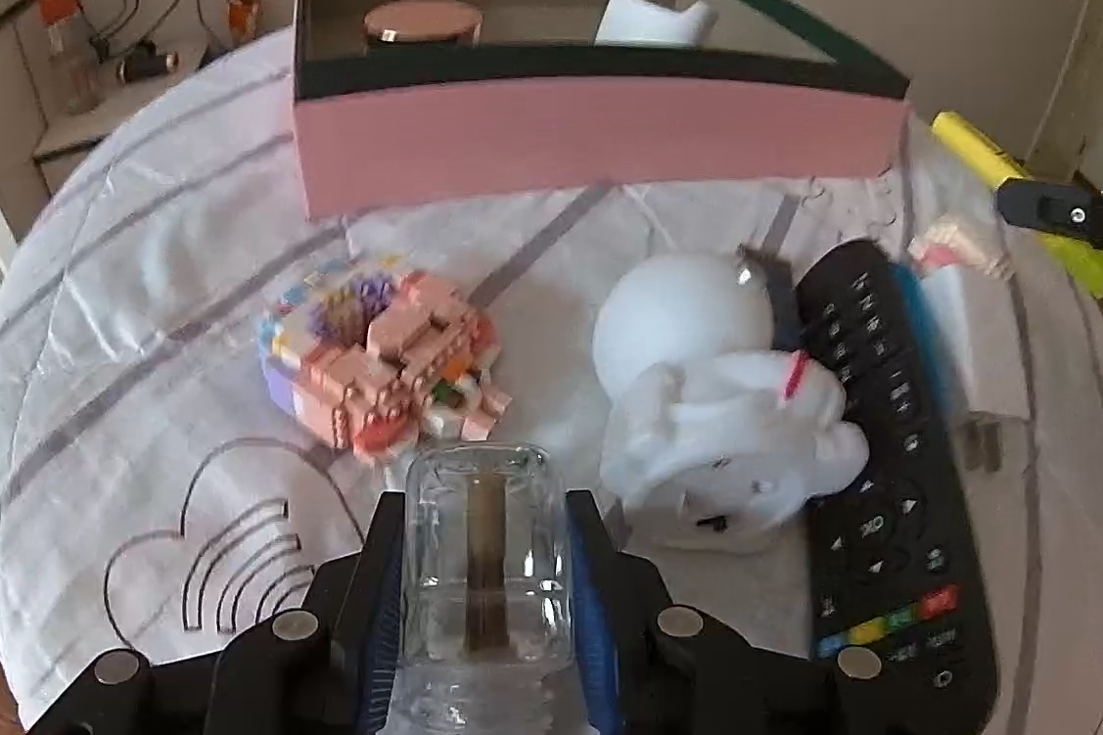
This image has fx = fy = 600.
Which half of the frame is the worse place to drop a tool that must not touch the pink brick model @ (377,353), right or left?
left
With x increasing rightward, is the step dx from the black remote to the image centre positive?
no
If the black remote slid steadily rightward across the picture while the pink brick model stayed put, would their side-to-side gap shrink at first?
no
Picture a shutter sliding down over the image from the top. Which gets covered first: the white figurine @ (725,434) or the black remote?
the white figurine
